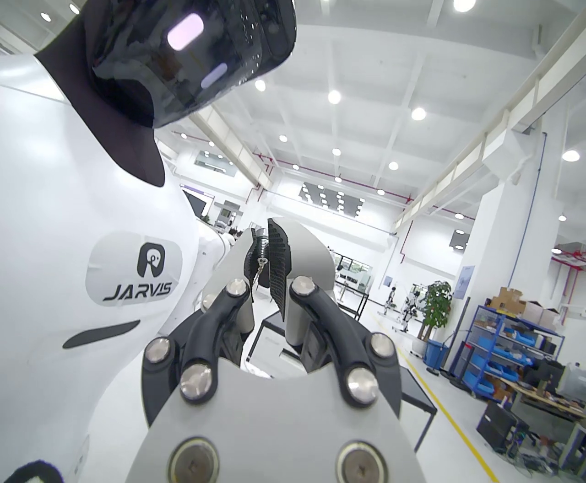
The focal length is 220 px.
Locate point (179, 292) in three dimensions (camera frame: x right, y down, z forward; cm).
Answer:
(-12.3, 6.9, 26.2)

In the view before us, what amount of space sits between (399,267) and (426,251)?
1013 mm

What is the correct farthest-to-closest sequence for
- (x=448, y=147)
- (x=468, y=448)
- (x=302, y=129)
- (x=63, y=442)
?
1. (x=302, y=129)
2. (x=448, y=147)
3. (x=468, y=448)
4. (x=63, y=442)

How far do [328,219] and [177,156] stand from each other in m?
5.581

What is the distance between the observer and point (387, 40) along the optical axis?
369.7 centimetres

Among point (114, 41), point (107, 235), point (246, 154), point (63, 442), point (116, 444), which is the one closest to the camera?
point (107, 235)

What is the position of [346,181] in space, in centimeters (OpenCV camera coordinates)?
(215.3, -176.8, 743.6)

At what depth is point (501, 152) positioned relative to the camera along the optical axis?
3.414 meters

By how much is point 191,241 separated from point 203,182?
302.40 inches

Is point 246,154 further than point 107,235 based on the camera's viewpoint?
Yes

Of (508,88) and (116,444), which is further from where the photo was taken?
(508,88)

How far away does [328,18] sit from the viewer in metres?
3.777

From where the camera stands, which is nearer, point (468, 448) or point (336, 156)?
point (468, 448)

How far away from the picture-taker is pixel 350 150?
6544 millimetres

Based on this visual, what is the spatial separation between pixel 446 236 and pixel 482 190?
181.0 cm

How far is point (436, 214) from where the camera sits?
6886mm

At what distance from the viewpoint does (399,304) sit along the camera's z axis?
256.05 inches

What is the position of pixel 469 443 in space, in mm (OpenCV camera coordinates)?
(2066, 2308, 2131)

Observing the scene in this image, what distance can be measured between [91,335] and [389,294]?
7.489 metres

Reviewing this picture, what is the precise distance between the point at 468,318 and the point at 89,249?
4960mm

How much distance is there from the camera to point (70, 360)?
0.176m

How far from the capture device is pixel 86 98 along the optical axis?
7.71 inches

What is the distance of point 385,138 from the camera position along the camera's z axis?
5654 millimetres
